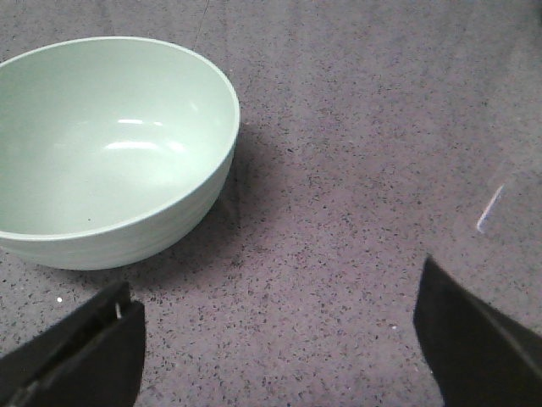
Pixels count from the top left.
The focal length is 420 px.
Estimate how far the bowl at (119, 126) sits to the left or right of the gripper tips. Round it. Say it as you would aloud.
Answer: left: fourteen centimetres
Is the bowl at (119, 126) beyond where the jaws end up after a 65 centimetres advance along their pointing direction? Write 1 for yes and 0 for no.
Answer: 0
